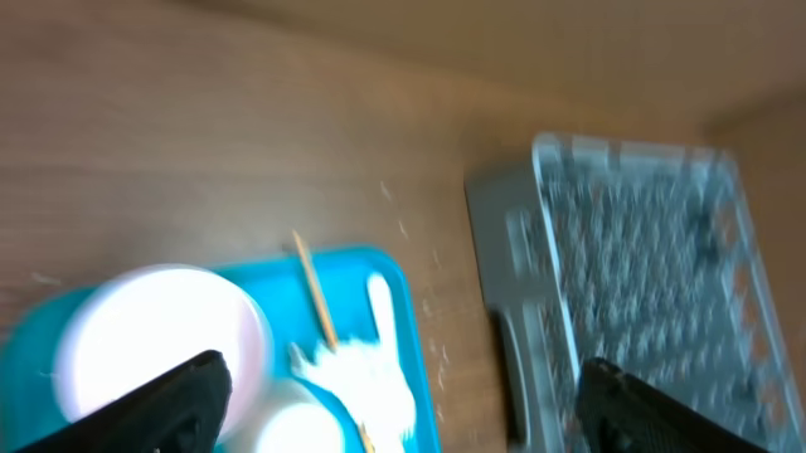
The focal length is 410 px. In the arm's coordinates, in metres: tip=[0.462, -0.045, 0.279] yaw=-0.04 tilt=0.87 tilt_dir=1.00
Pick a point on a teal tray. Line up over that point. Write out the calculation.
Teal tray: pixel (270, 278)
Going straight down, the gripper lands at: (224, 346)
Error right in the picture ≈ 0.031 m
Error up in the picture ≈ 0.057 m
Picture right, in the arm's axes = (cos(yaw), sin(yaw)) = (cos(-0.04), sin(-0.04)) = (0.999, -0.040)
Picture up, in the arm's axes = (-sin(yaw), cos(yaw)) = (0.040, 0.999)
Move = error right × picture right + error up × picture up = 0.031 × (0.999, -0.040) + 0.057 × (0.040, 0.999) = (0.033, 0.056) m
New position = tip + move = (0.462, -0.045) + (0.033, 0.056) = (0.495, 0.011) m
Length of the move = √(0.033² + 0.056²) = 0.065 m
Lined up already (within 0.02 m)? 0.065 ≥ 0.02, so no
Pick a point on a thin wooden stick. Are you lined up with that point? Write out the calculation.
Thin wooden stick: pixel (304, 252)
Going straight down, the gripper lands at: (224, 346)
Error right in the picture ≈ 0.059 m
Error up in the picture ≈ 0.083 m
Picture right, in the arm's axes = (cos(yaw), sin(yaw)) = (cos(-0.04), sin(-0.04)) = (0.999, -0.040)
Picture up, in the arm's axes = (-sin(yaw), cos(yaw)) = (0.040, 0.999)
Move = error right × picture right + error up × picture up = 0.059 × (0.999, -0.040) + 0.083 × (0.040, 0.999) = (0.062, 0.081) m
New position = tip + move = (0.462, -0.045) + (0.062, 0.081) = (0.524, 0.036) m
Length of the move = √(0.062² + 0.081²) = 0.102 m
Lined up (within 0.02 m)? 0.102 ≥ 0.02, so no
